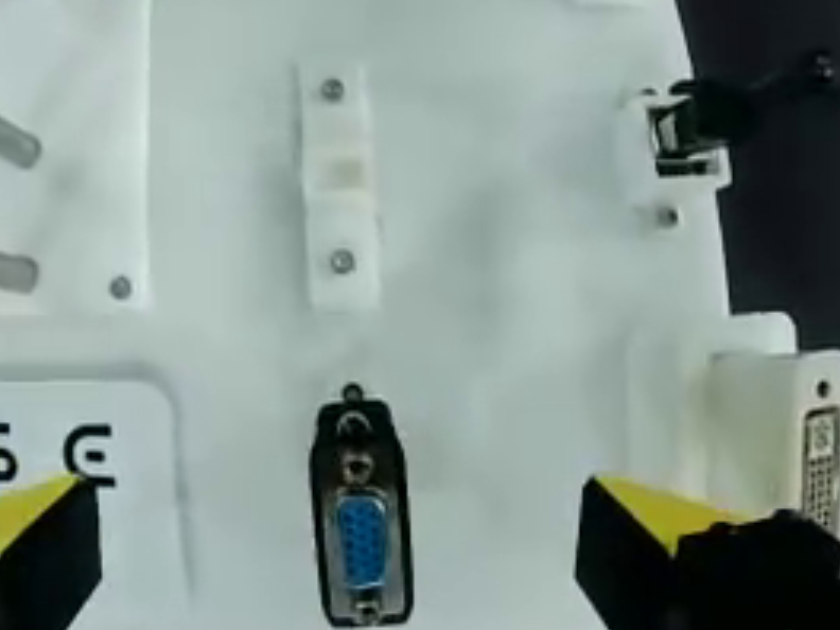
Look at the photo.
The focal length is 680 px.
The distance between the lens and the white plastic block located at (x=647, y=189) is 0.14 m.
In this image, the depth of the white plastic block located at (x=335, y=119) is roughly 0.15 m.
